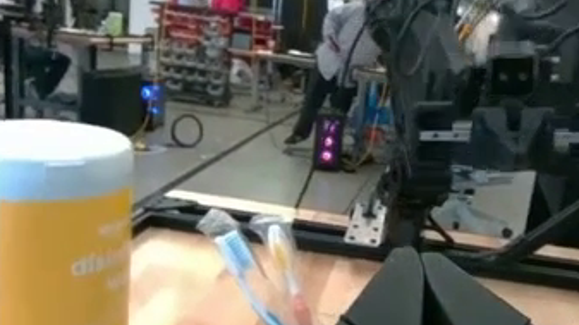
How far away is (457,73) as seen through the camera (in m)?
0.638

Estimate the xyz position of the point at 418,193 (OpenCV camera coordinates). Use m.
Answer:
(0.178, 0.042, 0.748)

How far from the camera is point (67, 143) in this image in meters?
0.372

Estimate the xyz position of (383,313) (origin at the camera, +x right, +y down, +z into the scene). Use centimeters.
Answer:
(1.3, 2.1, 7.6)

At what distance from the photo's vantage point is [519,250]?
29.38 inches

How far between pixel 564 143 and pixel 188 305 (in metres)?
0.421

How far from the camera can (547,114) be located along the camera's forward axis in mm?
492

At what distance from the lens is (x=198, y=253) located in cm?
75.4

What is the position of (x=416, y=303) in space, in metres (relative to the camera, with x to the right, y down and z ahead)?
(0.019, 0.021, 0.080)

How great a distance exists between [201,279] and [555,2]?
0.997 m

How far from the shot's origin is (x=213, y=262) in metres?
0.727

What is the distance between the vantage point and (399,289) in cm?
8.5

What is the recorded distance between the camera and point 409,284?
0.284 ft

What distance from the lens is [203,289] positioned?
2.146 feet

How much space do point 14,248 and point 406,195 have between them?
525 millimetres
